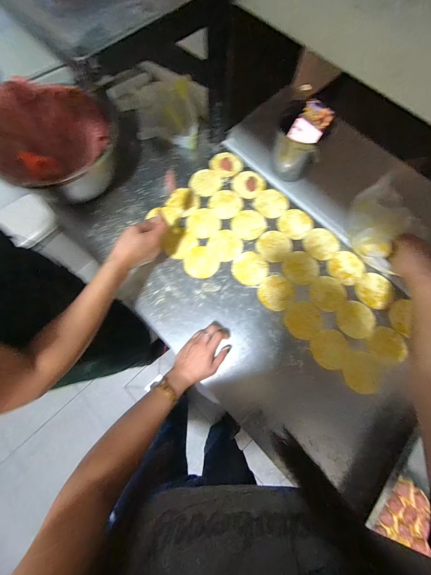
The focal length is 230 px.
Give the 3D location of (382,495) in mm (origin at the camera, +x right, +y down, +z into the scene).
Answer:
(288, 358, 392)

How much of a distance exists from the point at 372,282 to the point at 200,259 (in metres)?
0.42

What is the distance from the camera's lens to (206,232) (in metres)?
0.58

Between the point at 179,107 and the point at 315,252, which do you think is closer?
the point at 315,252

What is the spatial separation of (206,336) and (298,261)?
0.29 m

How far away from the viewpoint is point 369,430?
442mm

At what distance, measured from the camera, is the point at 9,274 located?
1.184 ft

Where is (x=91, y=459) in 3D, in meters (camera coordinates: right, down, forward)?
(-0.152, 0.211, 0.280)

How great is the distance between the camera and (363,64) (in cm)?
35.3

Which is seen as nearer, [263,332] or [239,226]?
[263,332]

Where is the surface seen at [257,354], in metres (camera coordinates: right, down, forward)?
(0.094, 0.146, 0.501)

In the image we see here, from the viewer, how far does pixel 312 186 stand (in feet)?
2.01

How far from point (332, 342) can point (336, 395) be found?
0.11 m

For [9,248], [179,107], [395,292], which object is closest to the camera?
[9,248]

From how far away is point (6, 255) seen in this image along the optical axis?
36.6cm

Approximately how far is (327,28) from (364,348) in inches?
22.80

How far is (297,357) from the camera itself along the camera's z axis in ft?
1.65

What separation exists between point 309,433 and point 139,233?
51.5cm

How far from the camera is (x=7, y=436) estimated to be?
1165 millimetres

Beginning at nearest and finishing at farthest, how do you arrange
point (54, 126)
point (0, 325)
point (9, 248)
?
point (0, 325) < point (9, 248) < point (54, 126)

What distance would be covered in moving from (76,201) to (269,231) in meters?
0.49

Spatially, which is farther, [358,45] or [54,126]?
[54,126]

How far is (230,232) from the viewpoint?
578mm
